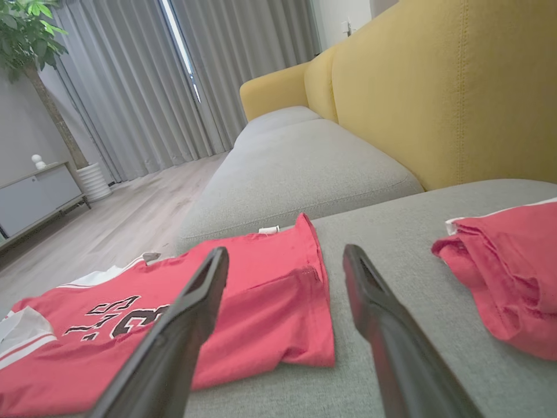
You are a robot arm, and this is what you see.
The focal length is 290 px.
Need to know the nearer one: the surface at 330,22 or the surface at 108,110. The surface at 330,22
What's the length of the vector from the surface at 437,85 to the surface at 315,188, in meters? About 0.28 m
What's the length of the vector from the surface at 49,111 to the surface at 108,110, in meters? About 0.76 m
Give me the range from the camera to the surface at 437,85. In meters, please. About 0.51 m
For this image, determine the depth of the surface at 315,188. In meters, please. About 0.61 m
Find the real distance, not the image one, between the surface at 330,22 and the surface at 18,35. In meters, please. About 2.70 m
How far back from the lens is the surface at 18,35, in meters? About 2.49 m
